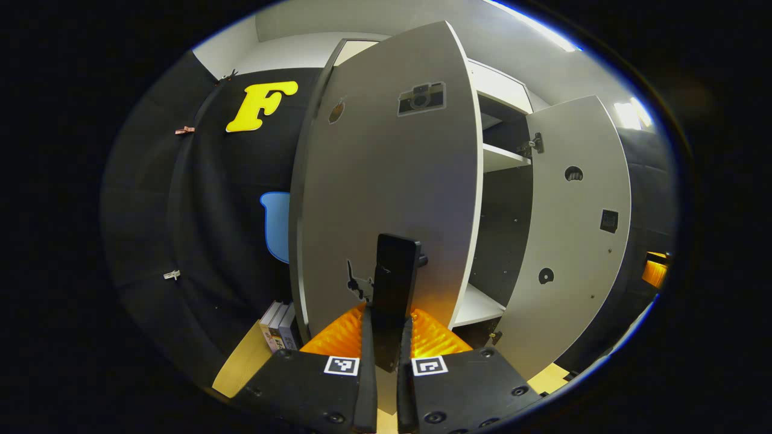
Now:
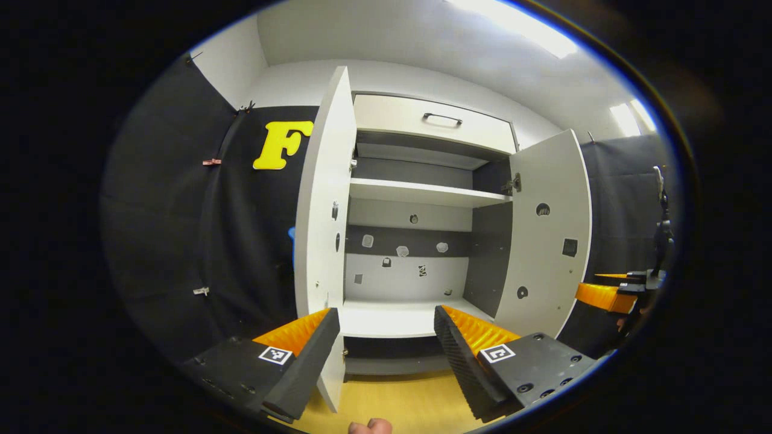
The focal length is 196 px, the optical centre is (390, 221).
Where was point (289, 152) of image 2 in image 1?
[267, 111]
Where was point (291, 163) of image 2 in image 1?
[267, 123]
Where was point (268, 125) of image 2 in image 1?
[247, 88]
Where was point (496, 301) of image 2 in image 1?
[509, 286]
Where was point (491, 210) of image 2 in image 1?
[502, 175]
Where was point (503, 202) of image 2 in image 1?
[519, 166]
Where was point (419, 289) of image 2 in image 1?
hidden
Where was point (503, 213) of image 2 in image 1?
[518, 179]
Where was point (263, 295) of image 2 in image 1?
[235, 277]
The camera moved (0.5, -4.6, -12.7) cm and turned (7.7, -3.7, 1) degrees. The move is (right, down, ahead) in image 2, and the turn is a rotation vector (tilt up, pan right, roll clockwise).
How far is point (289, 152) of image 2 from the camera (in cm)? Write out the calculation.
Match in image 1: (267, 111)
Lens distortion: too large to triangulate
Depth by eye ≈ 74.6 cm
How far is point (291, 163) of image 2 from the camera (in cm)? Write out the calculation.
Match in image 1: (267, 123)
Lens distortion: too large to triangulate
Depth by eye ≈ 75.0 cm
